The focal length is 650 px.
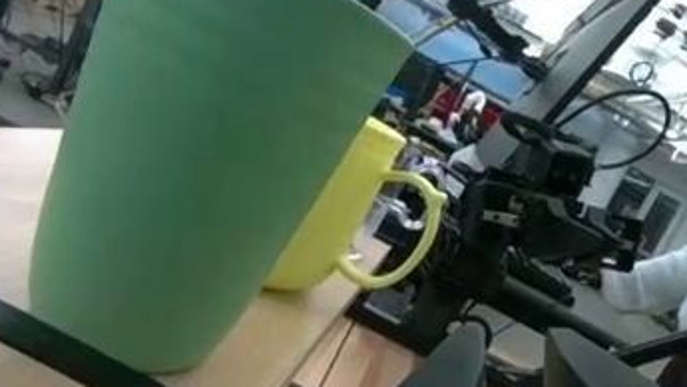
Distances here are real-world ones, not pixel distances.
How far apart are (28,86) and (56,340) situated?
3.972 m

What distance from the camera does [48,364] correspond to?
5.50 inches

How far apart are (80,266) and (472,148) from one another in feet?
2.290

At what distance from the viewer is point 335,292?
1.239ft

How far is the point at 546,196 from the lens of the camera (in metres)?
0.589

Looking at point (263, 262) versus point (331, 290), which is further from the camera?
point (331, 290)

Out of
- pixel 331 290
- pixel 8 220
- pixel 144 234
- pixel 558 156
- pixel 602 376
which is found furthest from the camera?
pixel 558 156

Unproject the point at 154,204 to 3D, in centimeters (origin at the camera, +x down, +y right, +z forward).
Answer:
(0.3, -4.9, 18.4)

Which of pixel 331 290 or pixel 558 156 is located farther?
pixel 558 156

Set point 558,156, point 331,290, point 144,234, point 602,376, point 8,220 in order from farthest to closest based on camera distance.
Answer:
point 558,156 → point 331,290 → point 8,220 → point 144,234 → point 602,376

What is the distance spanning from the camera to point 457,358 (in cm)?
8.8

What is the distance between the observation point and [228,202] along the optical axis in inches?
7.30

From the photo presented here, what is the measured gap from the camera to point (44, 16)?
4012 mm

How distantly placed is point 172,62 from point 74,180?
0.048 meters

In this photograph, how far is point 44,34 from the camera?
401.5 cm

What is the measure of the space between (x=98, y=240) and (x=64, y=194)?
0.017 m

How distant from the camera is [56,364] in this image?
141mm

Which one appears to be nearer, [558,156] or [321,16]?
[321,16]

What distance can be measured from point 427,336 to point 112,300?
1.767 ft

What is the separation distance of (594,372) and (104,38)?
150mm

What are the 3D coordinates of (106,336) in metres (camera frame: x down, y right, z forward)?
(0.042, -0.068, 0.200)

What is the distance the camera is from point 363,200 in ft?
1.081

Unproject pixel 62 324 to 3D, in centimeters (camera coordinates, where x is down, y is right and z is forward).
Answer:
(3.9, -8.1, 20.3)
